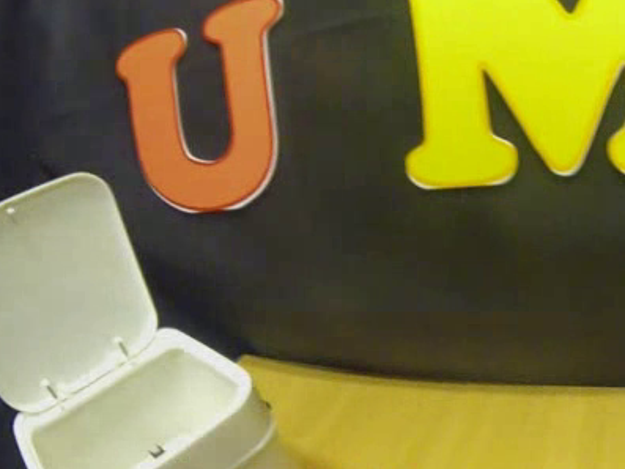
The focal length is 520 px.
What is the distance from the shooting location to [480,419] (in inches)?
23.46

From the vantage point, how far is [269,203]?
670 millimetres

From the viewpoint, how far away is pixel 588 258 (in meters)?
0.473

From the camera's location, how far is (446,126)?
0.504 meters

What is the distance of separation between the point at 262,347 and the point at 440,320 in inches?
13.56

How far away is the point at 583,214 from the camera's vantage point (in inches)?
17.97

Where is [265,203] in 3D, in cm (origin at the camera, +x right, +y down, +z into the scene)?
(-6.5, -4.6, 67.5)

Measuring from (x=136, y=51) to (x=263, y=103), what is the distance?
0.295 meters

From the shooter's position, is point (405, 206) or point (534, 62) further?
point (405, 206)

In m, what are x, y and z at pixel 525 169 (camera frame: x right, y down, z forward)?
(0.211, -0.078, 0.474)

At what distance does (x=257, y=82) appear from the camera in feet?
2.029

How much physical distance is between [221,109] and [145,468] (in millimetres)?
510

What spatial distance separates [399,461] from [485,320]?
23.4cm

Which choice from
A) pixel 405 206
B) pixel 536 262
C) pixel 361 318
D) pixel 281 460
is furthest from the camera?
pixel 361 318

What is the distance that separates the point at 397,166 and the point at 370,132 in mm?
53

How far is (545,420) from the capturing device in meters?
0.549

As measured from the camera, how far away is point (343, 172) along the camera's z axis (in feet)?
1.943

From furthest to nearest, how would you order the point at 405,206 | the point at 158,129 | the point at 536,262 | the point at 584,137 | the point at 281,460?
1. the point at 158,129
2. the point at 405,206
3. the point at 536,262
4. the point at 584,137
5. the point at 281,460

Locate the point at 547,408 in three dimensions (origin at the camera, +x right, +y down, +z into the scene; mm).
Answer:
(291, 261, 568)

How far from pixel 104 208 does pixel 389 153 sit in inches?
12.28

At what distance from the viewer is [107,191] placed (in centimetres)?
46.0

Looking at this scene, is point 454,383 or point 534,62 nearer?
point 534,62

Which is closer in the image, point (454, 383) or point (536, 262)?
point (536, 262)
